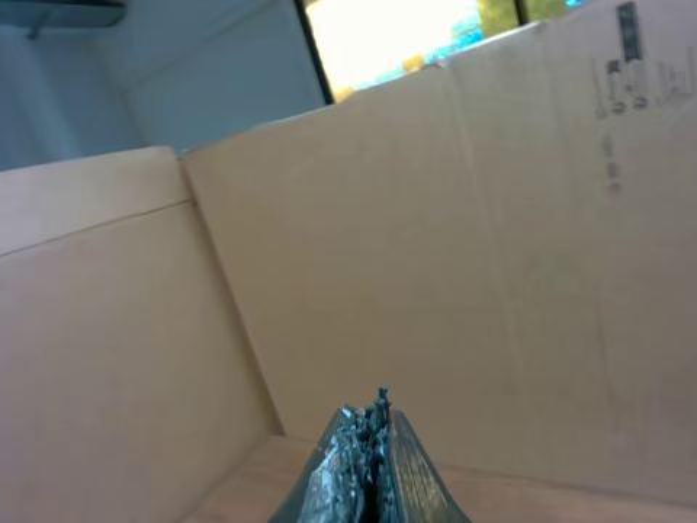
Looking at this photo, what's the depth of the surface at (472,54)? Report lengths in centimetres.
65.1 centimetres
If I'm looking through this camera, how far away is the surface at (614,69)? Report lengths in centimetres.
55.8 centimetres
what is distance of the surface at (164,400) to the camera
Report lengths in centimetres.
109.6 centimetres
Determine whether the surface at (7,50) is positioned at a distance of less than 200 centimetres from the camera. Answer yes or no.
no
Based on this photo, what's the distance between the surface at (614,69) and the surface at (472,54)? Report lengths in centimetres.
18.8 centimetres
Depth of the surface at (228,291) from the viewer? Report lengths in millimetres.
1261 millimetres
